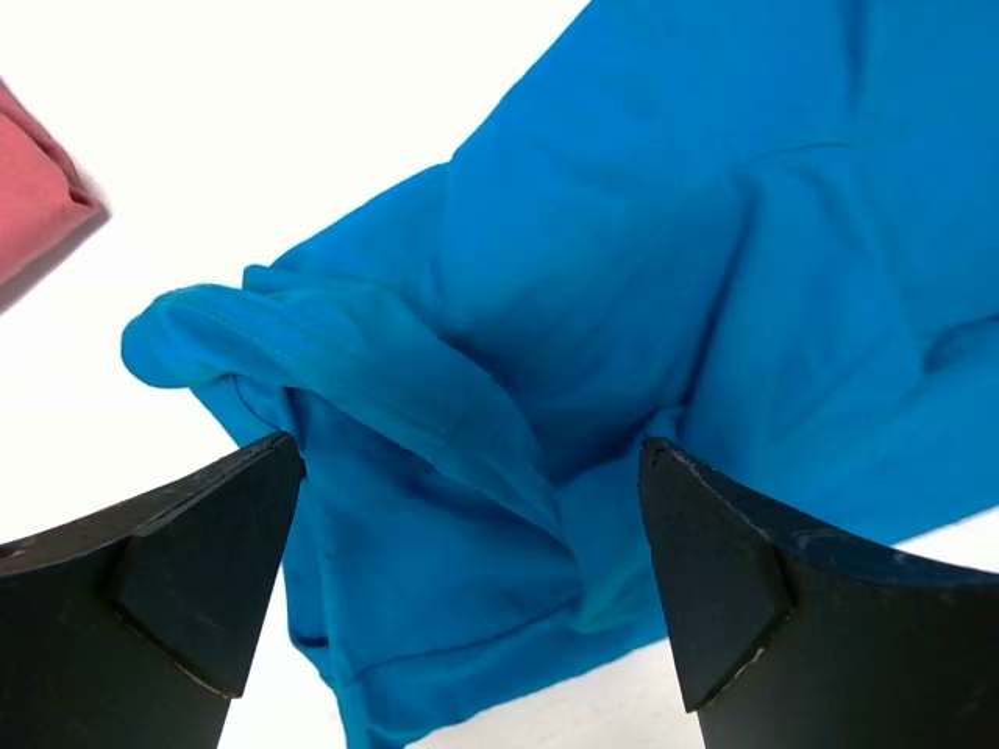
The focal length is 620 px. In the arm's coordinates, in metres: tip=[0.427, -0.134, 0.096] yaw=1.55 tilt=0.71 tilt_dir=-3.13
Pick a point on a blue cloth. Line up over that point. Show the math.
Blue cloth: pixel (712, 237)
Where the gripper would land: (471, 427)
Offset right in the picture: about 0.076 m
Offset up in the picture: about 0.054 m
Picture right, in the arm's axes = (cos(yaw), sin(yaw)) = (cos(1.55), sin(1.55)) = (0.021, 1.000)
Picture up, in the arm's axes = (-sin(yaw), cos(yaw)) = (-1.000, 0.021)
Move = offset right * picture right + offset up * picture up = 0.076 * (0.021, 1.000) + 0.054 * (-1.000, 0.021) = (-0.052, 0.077) m
Target = tip + move = (0.427, -0.134) + (-0.052, 0.077) = (0.375, -0.057) m
Length of the move = sqrt((-0.052)^2 + 0.077^2) = 0.093 m
Already lined up (within 0.02 m)? 0.093 >= 0.02, so no
